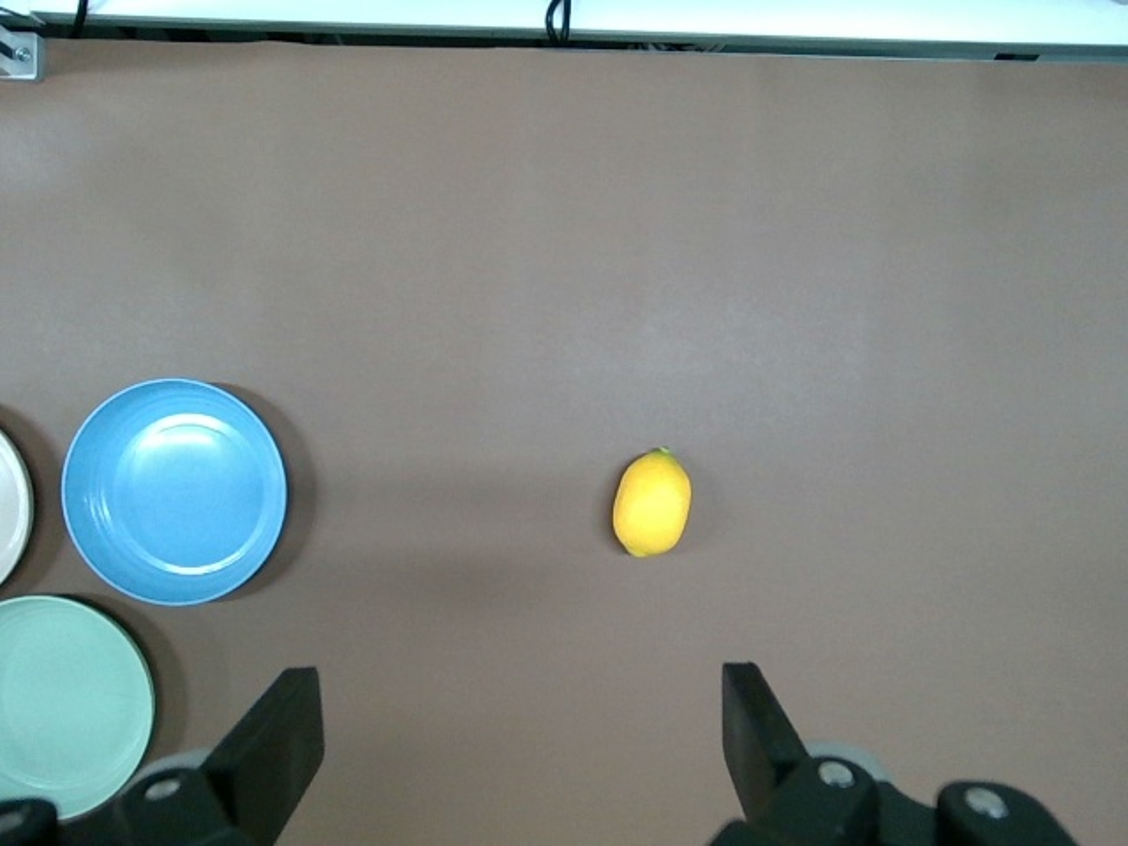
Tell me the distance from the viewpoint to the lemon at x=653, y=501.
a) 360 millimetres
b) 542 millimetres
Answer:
b
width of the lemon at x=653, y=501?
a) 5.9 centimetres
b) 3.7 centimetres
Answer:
a
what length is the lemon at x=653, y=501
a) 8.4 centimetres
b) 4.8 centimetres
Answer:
a
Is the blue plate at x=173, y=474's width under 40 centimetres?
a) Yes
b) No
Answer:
a
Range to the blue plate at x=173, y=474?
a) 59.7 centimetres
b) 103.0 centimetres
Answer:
a
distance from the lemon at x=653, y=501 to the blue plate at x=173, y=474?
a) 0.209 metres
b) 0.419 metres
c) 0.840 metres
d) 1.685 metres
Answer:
b
